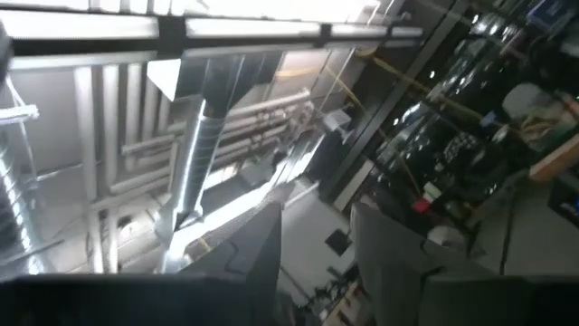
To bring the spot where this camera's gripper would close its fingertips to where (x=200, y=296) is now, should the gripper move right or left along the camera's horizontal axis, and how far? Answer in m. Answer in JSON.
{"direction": "left", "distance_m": 0.021}

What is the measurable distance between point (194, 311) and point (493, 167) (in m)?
4.581

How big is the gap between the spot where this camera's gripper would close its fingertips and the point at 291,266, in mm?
4471

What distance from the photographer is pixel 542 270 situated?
235.7cm

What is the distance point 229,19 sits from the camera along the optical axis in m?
1.521

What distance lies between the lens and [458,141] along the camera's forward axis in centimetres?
395.1

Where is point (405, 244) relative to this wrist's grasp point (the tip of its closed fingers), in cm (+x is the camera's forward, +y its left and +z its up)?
(-3.8, -1.8, 0.0)

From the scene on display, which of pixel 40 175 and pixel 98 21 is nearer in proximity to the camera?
pixel 98 21

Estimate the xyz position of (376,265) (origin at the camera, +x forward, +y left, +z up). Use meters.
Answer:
(0.082, -0.024, -0.028)

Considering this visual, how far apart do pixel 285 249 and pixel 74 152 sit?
3126 millimetres

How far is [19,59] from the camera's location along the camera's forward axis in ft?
3.069

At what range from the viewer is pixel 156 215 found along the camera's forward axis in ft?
11.545

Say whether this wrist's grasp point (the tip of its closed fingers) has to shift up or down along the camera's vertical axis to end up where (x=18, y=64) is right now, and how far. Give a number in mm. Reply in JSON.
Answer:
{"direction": "up", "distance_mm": 348}

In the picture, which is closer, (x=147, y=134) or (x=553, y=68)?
(x=553, y=68)

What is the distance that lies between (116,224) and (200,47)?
2521mm

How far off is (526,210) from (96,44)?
4.179m

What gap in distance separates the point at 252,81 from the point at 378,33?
57.28 inches

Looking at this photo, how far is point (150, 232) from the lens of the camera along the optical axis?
364.3 centimetres

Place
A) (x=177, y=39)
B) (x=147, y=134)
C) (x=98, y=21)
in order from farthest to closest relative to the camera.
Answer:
1. (x=147, y=134)
2. (x=177, y=39)
3. (x=98, y=21)

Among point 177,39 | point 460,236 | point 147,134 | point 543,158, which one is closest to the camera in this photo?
point 177,39

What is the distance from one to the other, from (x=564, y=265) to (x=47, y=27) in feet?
10.939

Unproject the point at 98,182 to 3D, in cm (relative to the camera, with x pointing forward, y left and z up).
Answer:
(250.9, 166.9, -14.5)

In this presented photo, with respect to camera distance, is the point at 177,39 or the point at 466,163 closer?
the point at 177,39

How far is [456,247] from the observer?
3.672 metres

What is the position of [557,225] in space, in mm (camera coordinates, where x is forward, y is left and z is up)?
(2608, -2399, -534)

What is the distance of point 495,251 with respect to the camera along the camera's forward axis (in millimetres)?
3232

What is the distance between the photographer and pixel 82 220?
2.708 metres
